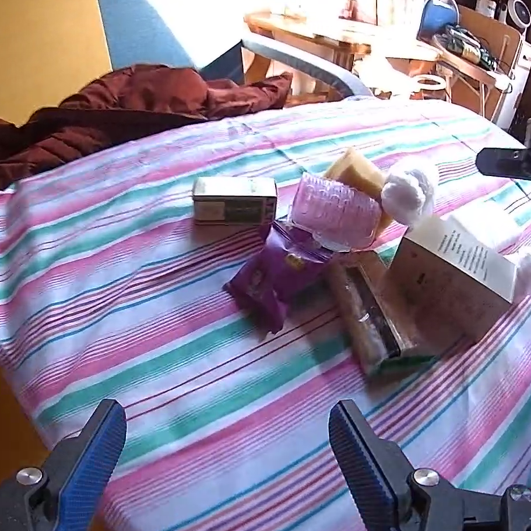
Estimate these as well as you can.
Q: With a gradient filter shading the lower part of the frame, which of the dark red jacket at (x=95, y=122) or the long brown bar at (x=369, y=317) receives heavier shading?
A: the long brown bar
Q: Is the sign of range_to(the dark red jacket at (x=95, y=122)) minus range_to(the pink bubble pouch at (x=337, y=210)) positive or negative?
A: positive
Q: If a depth cutoff kept only the closer of the dark red jacket at (x=95, y=122) and the pink bubble pouch at (x=337, y=210), would the dark red jacket at (x=95, y=122) be kept?
A: no
Q: Which is horizontally closer to the left edge of the image, the long brown bar at (x=369, y=317) or the purple snack packet at (x=275, y=280)?
A: the purple snack packet
Q: If the arms must not cross, with one working from the image's left and the other from its right, which object goes to the left arm, the dark red jacket at (x=95, y=122) or the long brown bar at (x=369, y=317)?
A: the dark red jacket
Q: Which fits the blank to make this true, closer to or farther from: 'the purple snack packet at (x=275, y=280) is ___ the camera than the yellow-and-blue chair at (x=31, y=35)'?
A: closer to
